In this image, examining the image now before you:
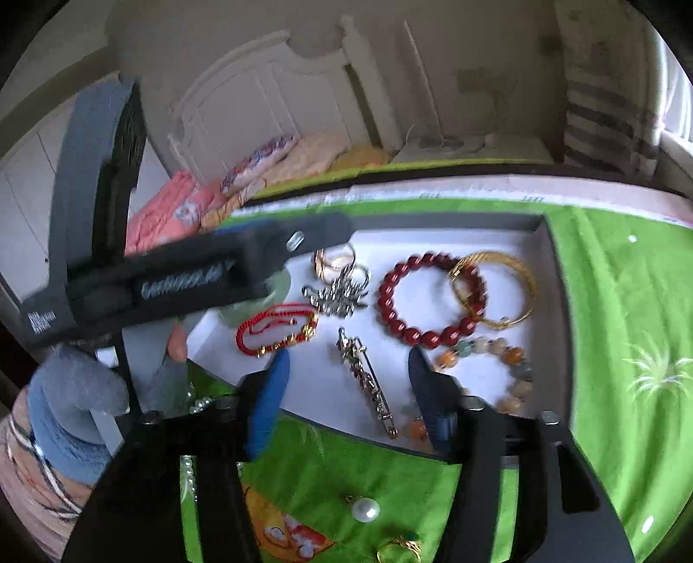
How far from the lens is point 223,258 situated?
7.9cm

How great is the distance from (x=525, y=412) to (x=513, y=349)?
3.6 cm

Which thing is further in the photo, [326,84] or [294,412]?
[326,84]

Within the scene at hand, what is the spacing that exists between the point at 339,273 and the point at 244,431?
0.157 m

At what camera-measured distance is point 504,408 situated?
0.356 feet

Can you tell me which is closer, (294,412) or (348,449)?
(348,449)

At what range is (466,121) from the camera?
74.2cm

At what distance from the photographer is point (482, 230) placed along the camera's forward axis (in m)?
0.190

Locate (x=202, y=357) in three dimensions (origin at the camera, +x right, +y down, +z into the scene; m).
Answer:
(-0.139, 0.068, 0.219)

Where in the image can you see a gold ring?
(399, 550)

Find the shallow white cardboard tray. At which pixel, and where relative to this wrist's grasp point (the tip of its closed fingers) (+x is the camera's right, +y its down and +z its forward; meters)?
[550, 260], offset (0.133, -0.054, 0.010)

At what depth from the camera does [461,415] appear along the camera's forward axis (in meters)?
0.072

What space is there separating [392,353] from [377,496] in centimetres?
8.8

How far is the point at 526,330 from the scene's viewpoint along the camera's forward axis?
13.4cm

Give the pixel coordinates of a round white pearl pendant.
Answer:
(365, 510)

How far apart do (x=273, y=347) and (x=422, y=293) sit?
0.115 m

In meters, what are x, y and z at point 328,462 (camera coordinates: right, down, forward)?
(-0.011, 0.099, 0.126)

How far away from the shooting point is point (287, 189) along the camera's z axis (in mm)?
459

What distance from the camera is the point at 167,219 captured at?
3.022 ft

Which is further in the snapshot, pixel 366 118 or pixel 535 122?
pixel 366 118
